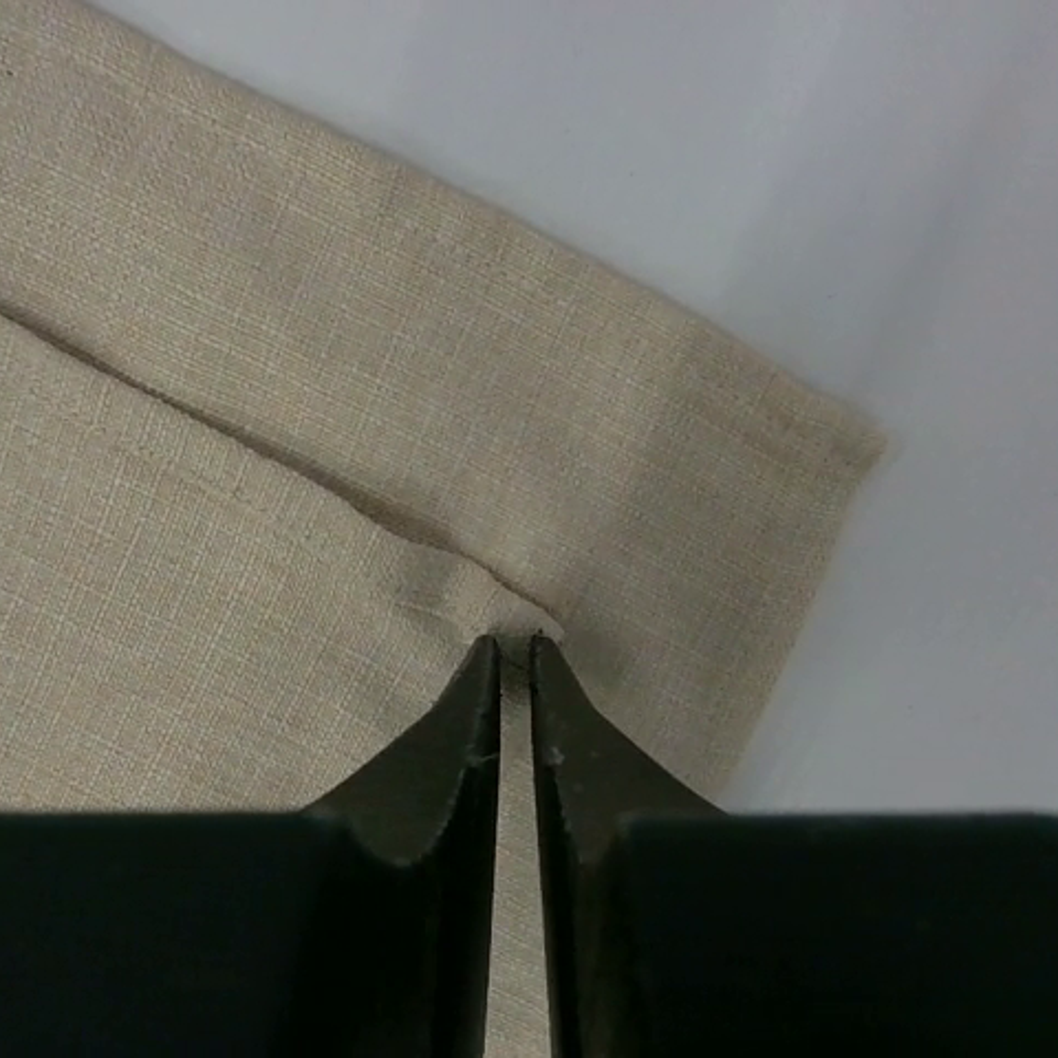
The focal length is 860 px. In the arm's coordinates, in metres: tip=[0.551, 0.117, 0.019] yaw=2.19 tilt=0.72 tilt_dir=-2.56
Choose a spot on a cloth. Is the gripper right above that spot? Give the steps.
Cloth: pixel (221, 417)
Where the gripper would land: (510, 642)
Offset right in the picture ≈ -0.050 m
Offset up in the picture ≈ 0.040 m
Picture right, in the arm's axes = (cos(yaw), sin(yaw)) = (cos(2.19), sin(2.19)) = (-0.580, 0.814)
Picture up, in the arm's axes = (-sin(yaw), cos(yaw)) = (-0.814, -0.580)
Move = offset right · picture right + offset up · picture up = -0.050 · (-0.580, 0.814) + 0.040 · (-0.814, -0.580) = (-0.004, -0.064) m
Goal = tip + move = (0.551, 0.117) + (-0.004, -0.064) = (0.547, 0.053) m
Distance to move = √((-0.004)² + (-0.064)²) = 0.064 m
Lined up (within 0.02 m)? 0.064 ≥ 0.02, so no
